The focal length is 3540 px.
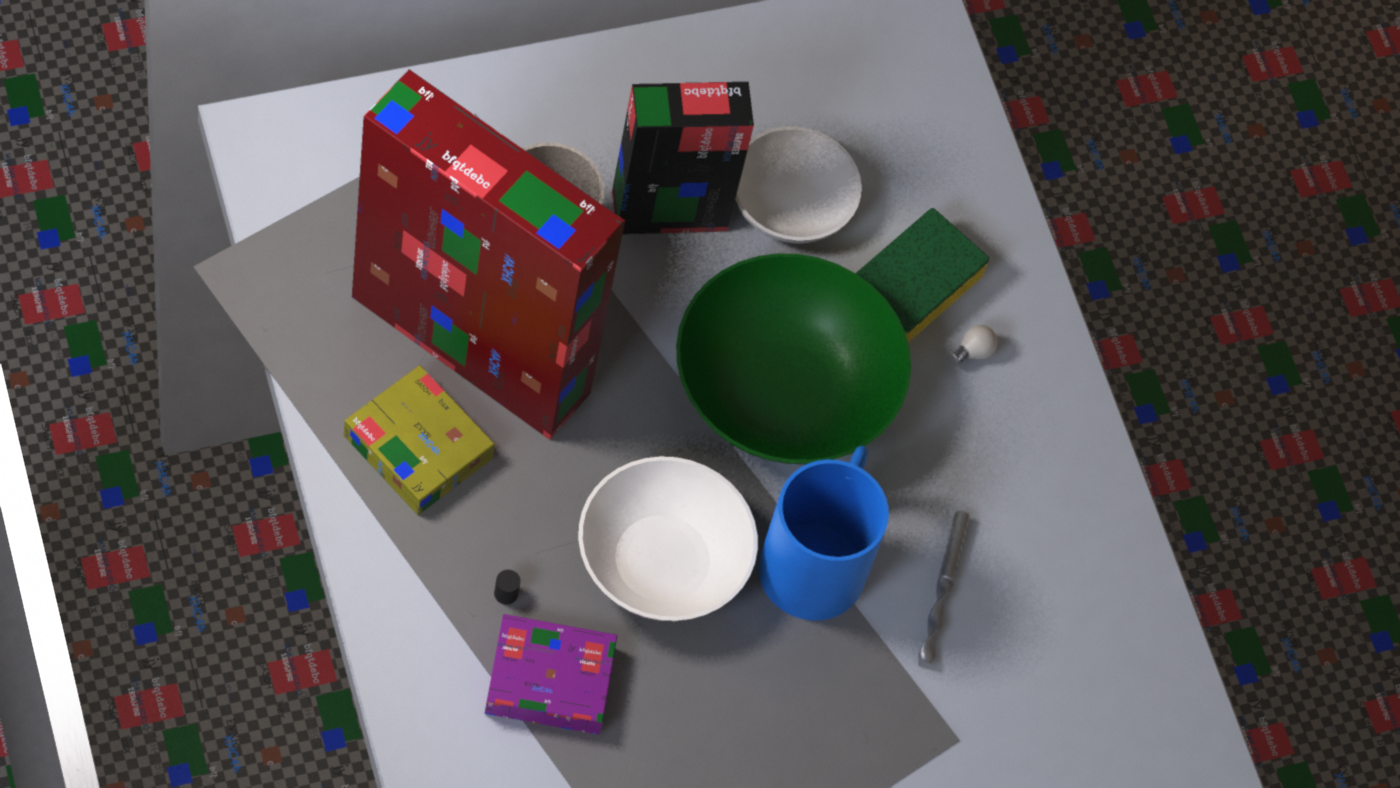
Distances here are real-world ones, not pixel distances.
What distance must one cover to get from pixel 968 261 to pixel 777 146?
180mm

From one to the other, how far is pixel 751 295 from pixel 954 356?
0.163 meters

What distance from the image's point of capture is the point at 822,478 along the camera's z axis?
258.7 centimetres

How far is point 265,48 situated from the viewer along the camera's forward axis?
297.4 centimetres

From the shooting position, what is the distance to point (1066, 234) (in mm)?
3847

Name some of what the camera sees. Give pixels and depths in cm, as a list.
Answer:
- cap (507, 587): 258.2 cm

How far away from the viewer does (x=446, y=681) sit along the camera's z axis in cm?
256.9

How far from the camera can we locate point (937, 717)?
2601mm

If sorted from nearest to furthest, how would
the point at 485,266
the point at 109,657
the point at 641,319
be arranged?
1. the point at 485,266
2. the point at 641,319
3. the point at 109,657

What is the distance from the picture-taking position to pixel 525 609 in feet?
8.534

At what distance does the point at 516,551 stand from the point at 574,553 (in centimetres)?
4.3

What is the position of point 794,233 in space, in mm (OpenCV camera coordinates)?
(74, -126, 2769)

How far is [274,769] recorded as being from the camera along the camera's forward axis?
345.8 centimetres

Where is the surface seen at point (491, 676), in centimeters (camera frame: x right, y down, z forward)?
(-15.0, 20.3, 254.7)

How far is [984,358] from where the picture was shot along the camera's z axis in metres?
2.735

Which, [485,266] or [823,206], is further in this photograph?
[823,206]

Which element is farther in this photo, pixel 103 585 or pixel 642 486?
pixel 103 585

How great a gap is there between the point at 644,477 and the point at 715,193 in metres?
0.237
